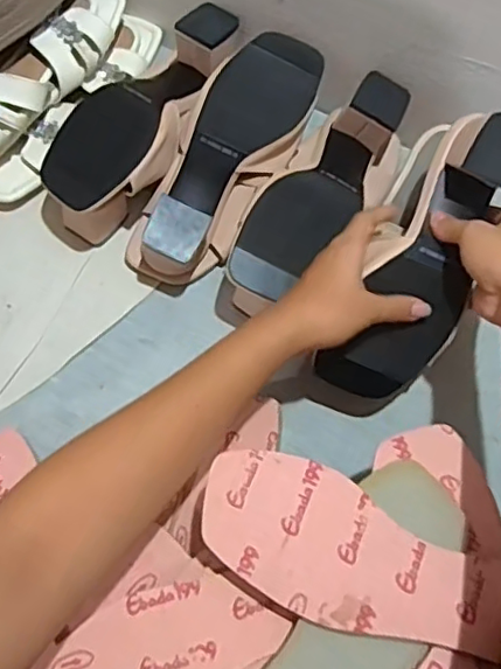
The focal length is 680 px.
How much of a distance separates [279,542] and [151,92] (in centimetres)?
39.5

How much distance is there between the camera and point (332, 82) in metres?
0.62

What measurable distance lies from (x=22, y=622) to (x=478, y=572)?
264 millimetres

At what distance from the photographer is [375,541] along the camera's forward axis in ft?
1.42

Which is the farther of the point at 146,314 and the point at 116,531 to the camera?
the point at 146,314

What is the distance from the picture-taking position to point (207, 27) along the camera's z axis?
1.983ft

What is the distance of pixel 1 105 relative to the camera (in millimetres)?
567

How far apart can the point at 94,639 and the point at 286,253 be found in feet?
0.98

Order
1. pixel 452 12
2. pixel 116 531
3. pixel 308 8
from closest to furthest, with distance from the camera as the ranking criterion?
pixel 116 531 < pixel 452 12 < pixel 308 8

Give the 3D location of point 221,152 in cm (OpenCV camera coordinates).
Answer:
(-2.6, -16.0, 57.6)

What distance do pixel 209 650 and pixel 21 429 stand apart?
0.794ft

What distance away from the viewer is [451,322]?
51.9 centimetres

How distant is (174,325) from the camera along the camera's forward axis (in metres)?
0.61

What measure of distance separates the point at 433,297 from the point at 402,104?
0.661ft

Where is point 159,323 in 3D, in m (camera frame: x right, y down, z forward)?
(-0.082, -0.011, 0.606)

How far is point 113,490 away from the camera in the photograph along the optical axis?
1.261ft

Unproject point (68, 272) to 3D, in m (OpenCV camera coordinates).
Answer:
(-0.167, -0.058, 0.609)

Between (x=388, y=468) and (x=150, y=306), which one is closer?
(x=388, y=468)

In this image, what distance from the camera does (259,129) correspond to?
0.57 meters

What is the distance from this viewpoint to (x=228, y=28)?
0.61 meters

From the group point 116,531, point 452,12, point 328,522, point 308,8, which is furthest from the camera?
point 308,8

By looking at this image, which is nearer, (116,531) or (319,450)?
(116,531)
